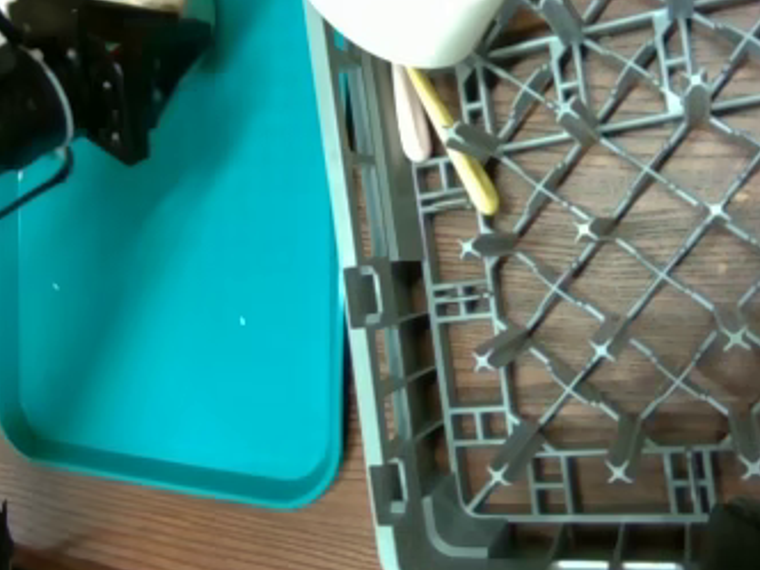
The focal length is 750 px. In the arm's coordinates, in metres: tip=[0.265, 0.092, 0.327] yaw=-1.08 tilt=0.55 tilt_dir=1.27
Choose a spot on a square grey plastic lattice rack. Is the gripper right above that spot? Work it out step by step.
Square grey plastic lattice rack: at (623, 337)
Where the gripper would land: (600, 301)
Error right in the picture ≈ 0.012 m
Error up in the picture ≈ -0.018 m
Picture right, in the arm's axes = (cos(yaw), sin(yaw)) = (cos(-1.08), sin(-1.08)) = (0.471, -0.882)
Picture up, in the arm's axes = (-sin(yaw), cos(yaw)) = (0.882, 0.471)
Move = error right × picture right + error up × picture up = 0.012 × (0.471, -0.882) + (-0.018) × (0.882, 0.471) = (-0.010, -0.019) m
Target = tip + move = (0.265, 0.092) + (-0.010, -0.019) = (0.255, 0.073) m
Length of the move = √((-0.010)² + (-0.019)²) = 0.021 m
Lined up (within 0.02 m)? 0.021 ≥ 0.02, so no
